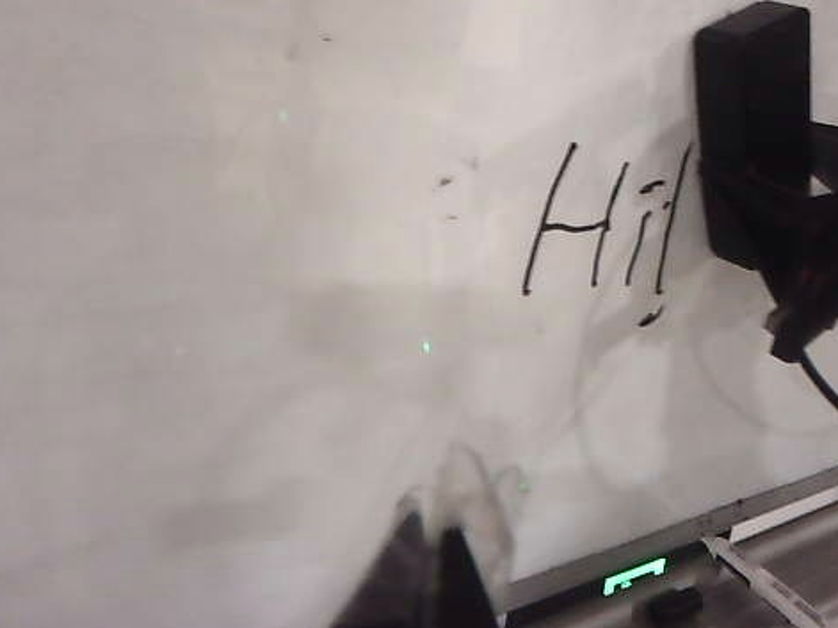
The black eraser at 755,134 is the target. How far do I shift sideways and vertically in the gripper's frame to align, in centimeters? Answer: 12 right / 6 down
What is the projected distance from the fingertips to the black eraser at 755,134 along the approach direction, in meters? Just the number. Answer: 0.27
